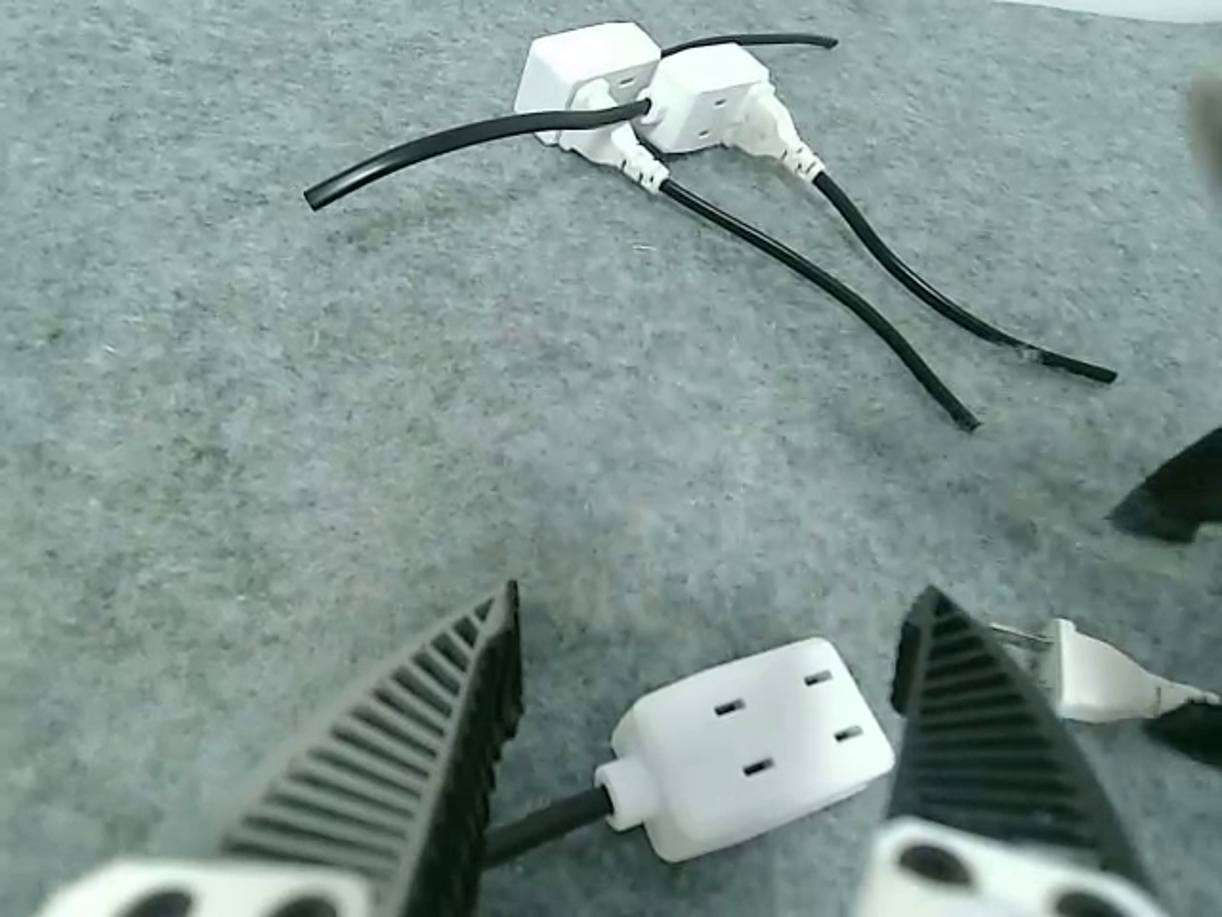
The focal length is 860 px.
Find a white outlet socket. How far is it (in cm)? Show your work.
Location: (755, 751)
Opposite edges: (611, 800), (863, 700)
Apparent size = √((863 − 611)² + (800 − 700)²) = 271 px
Physical size ≈ 5.6 cm
Depth = focal length × physical size ÷ apparent size = 860 × 5.6 ÷ 271 = 17.8 cm
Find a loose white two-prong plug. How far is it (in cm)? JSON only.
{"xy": [1098, 673], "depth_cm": 21.0}
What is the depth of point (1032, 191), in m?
0.37
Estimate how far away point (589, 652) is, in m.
0.19
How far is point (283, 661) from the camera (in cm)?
17.0
